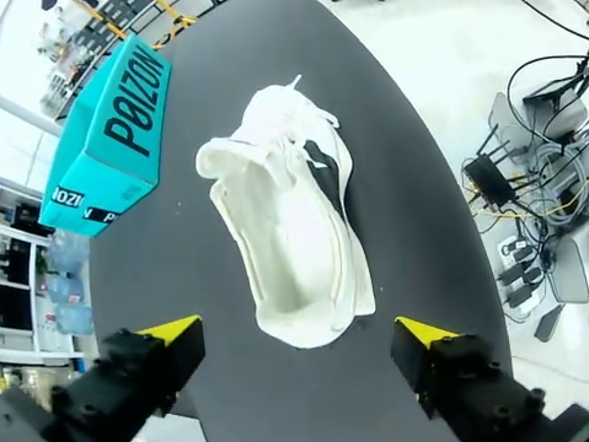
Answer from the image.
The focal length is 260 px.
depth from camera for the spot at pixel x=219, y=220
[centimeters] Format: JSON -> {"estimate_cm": 33.2}
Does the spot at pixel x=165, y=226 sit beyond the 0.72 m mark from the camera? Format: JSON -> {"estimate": false}
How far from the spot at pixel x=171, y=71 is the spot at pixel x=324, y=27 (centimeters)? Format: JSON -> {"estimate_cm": 40.4}
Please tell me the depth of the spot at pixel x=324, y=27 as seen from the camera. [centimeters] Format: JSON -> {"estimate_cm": 36.9}
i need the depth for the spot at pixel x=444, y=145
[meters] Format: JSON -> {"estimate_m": 0.870}
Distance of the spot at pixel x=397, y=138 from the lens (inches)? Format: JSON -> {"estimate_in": 10.6}
